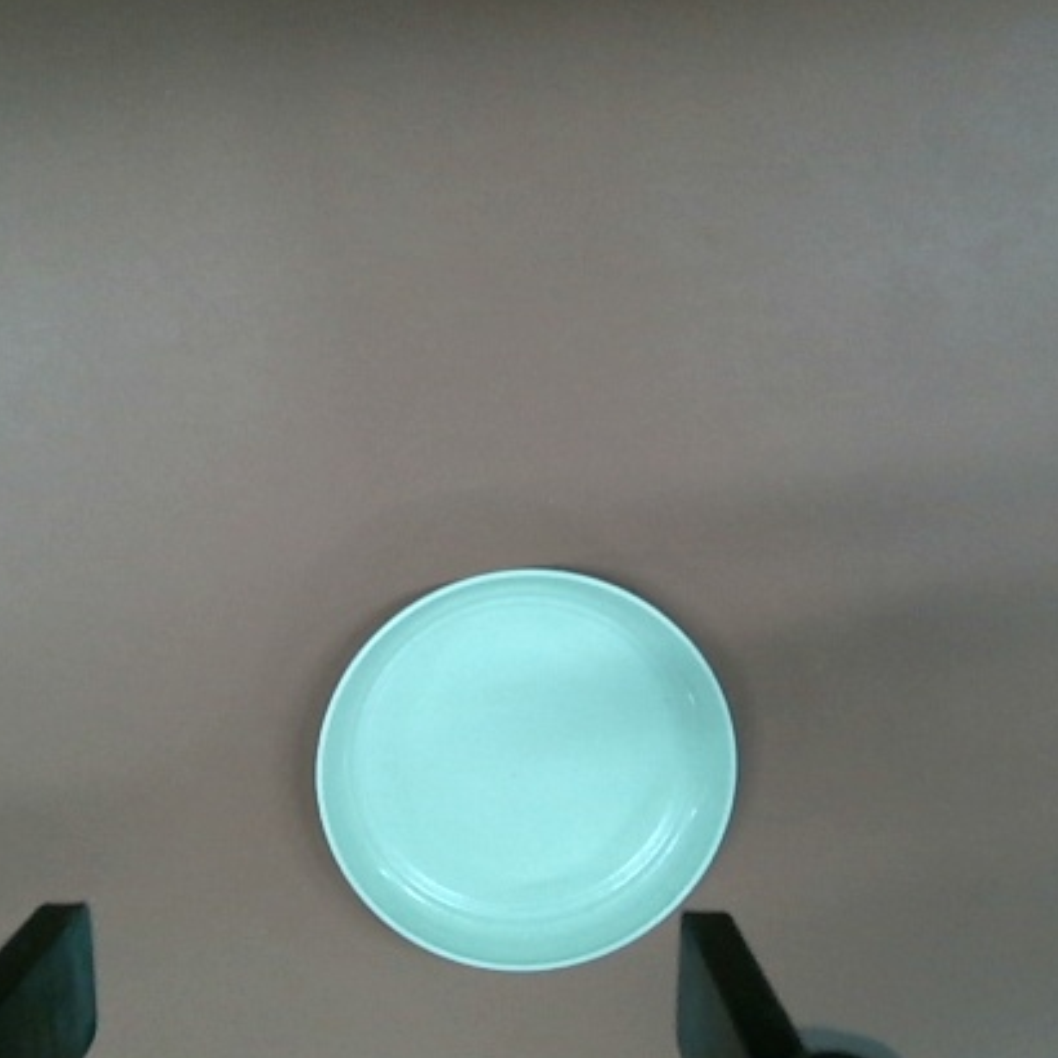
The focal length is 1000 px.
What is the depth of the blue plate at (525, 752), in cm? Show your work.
Actual span ≈ 19.6 cm
Opposite edges: (318, 770), (734, 770)
Apparent span = 734 − 318 = 416 px
Depth = focal length × actual span / apparent span = 1000 × 19.6 / 416 = 47.1 cm
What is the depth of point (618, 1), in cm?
43.9
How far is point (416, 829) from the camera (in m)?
0.49
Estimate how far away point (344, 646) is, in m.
0.48
